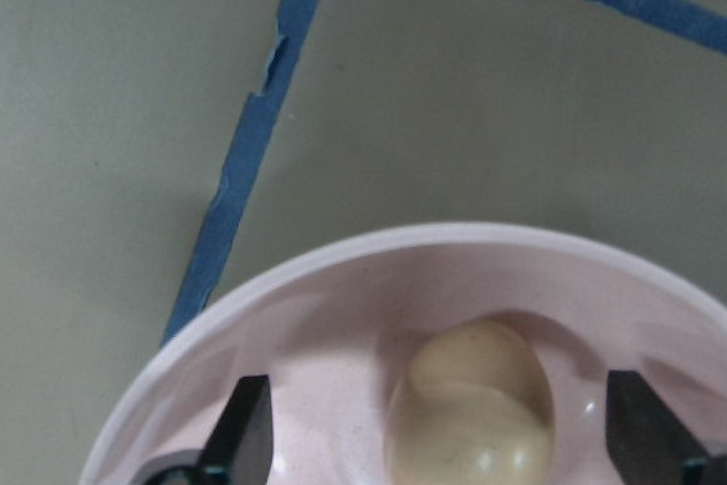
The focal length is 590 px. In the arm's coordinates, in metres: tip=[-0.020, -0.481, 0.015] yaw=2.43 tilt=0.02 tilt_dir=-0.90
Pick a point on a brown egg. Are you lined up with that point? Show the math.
Brown egg: pixel (469, 409)
Going straight down, the gripper lands at: (434, 392)
Offset right in the image ≈ 0.007 m
Offset up in the image ≈ 0.004 m
Image right, in the arm's axes = (cos(yaw), sin(yaw)) = (cos(2.43), sin(2.43)) = (-0.757, 0.653)
Image up, in the arm's axes = (-sin(yaw), cos(yaw)) = (-0.653, -0.757)
Move = offset right * image right + offset up * image up = 0.007 * (-0.757, 0.653) + 0.004 * (-0.653, -0.757) = (-0.008, 0.002) m
Goal = tip + move = (-0.020, -0.481) + (-0.008, 0.002) = (-0.028, -0.479) m
Distance to move = sqrt((-0.008)^2 + 0.002^2) = 0.008 m
Lined up (within 0.02 m)? 0.008 < 0.02, so yes
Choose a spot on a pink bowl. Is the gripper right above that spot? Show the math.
Pink bowl: pixel (333, 305)
Going straight down, the gripper lands at: (434, 392)
Offset right in the image ≈ -0.028 m
Offset up in the image ≈ 0.022 m
Image right, in the arm's axes = (cos(yaw), sin(yaw)) = (cos(2.43), sin(2.43)) = (-0.757, 0.653)
Image up, in the arm's axes = (-sin(yaw), cos(yaw)) = (-0.653, -0.757)
Move = offset right * image right + offset up * image up = -0.028 * (-0.757, 0.653) + 0.022 * (-0.653, -0.757) = (0.007, -0.035) m
Goal = tip + move = (-0.020, -0.481) + (0.007, -0.035) = (-0.013, -0.516) m
Distance to move = sqrt(0.007^2 + (-0.035)^2) = 0.036 m
Lined up (within 0.02 m)? 0.036 >= 0.02, so no
